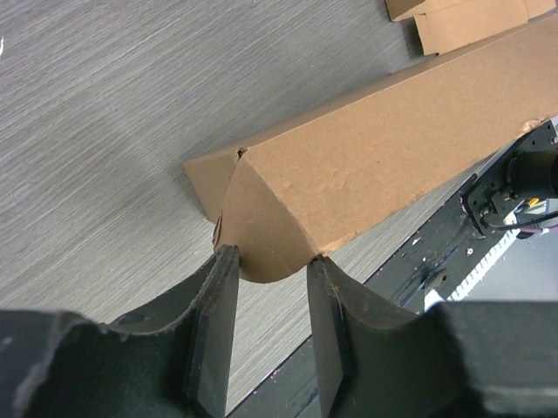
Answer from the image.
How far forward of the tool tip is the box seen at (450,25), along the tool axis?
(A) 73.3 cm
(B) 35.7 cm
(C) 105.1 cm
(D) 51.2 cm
(B) 35.7 cm
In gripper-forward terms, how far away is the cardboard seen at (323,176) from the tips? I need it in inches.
0.8 in
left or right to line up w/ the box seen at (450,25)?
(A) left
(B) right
(B) right
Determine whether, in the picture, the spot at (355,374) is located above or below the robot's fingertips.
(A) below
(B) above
(A) below
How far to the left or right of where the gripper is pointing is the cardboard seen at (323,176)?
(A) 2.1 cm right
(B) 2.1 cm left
(A) 2.1 cm right
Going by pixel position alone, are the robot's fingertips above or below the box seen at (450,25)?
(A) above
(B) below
(B) below
